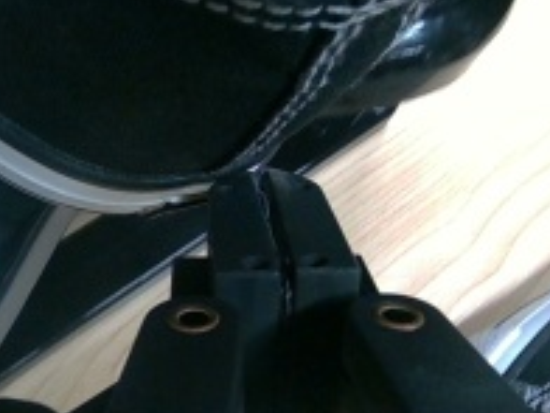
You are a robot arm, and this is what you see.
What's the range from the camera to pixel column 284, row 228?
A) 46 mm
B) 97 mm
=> B
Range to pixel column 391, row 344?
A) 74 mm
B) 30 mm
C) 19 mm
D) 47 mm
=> A
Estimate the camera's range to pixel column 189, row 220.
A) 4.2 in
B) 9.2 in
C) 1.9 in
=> B
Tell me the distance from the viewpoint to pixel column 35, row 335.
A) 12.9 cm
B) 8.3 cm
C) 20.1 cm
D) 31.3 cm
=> C
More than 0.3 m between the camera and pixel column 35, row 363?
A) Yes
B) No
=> B
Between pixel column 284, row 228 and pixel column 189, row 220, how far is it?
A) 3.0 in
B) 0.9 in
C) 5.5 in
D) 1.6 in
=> C
